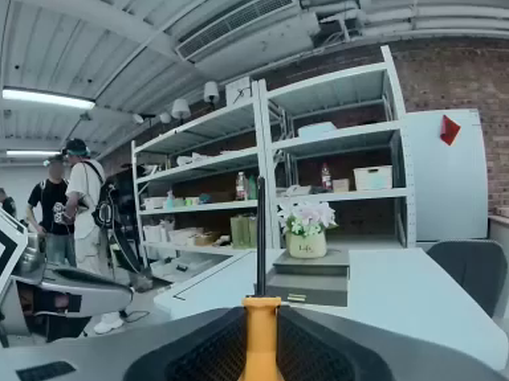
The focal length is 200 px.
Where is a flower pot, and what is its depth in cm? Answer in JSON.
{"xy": [300, 246], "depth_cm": 64.1}
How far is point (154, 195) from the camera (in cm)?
275.6
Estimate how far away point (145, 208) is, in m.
2.552
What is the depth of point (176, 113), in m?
1.966
